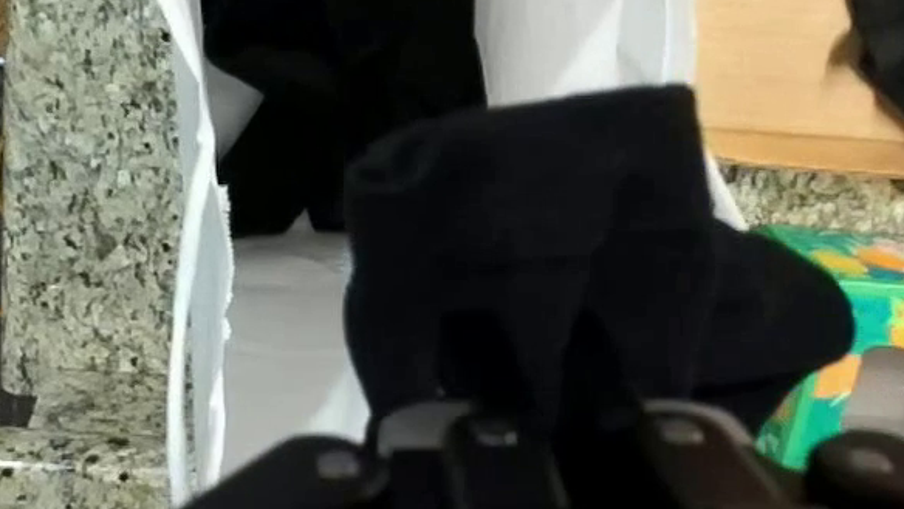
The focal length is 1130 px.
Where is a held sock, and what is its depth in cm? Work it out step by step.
Location: (536, 234)
Endpoints: (581, 94), (608, 426)
Apparent size = sqrt((608 - 581)^2 + (426 - 94)^2) = 333 px
Actual size ≈ 4.1 cm
Depth = focal length * actual size / apparent size = 1130 * 4.1 / 333 = 13.9 cm
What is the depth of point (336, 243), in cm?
63.0
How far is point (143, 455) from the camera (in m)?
0.58
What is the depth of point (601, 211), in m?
0.14
